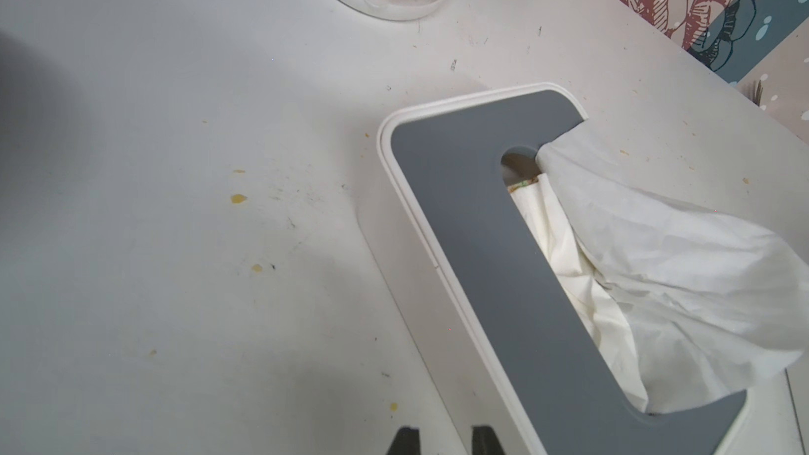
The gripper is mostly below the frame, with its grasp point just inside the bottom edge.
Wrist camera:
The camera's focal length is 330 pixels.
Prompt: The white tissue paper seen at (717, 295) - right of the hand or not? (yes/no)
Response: yes

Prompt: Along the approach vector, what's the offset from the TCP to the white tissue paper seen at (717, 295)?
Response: The white tissue paper seen at (717, 295): 51 millimetres.

